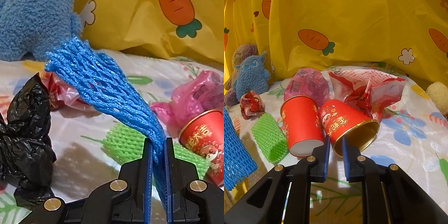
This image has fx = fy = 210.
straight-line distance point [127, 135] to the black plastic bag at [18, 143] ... 12.5 centimetres
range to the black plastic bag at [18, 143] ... 17.5 centimetres
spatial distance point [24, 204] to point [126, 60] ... 34.3 centimetres
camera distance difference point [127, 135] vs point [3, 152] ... 7.4 centimetres
